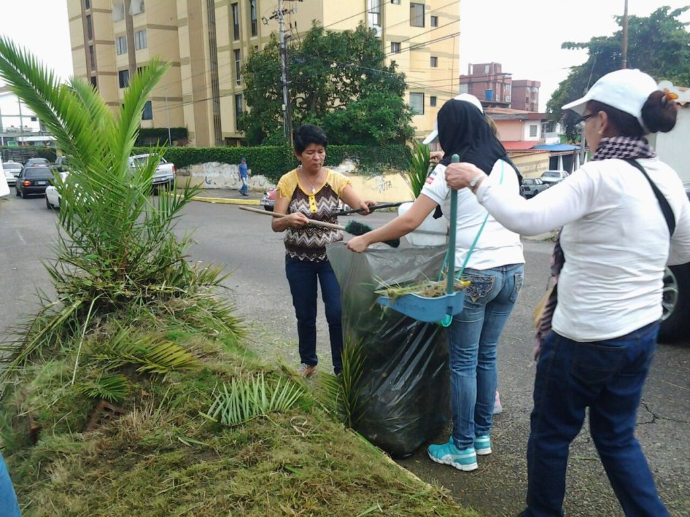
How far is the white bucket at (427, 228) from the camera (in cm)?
316.6
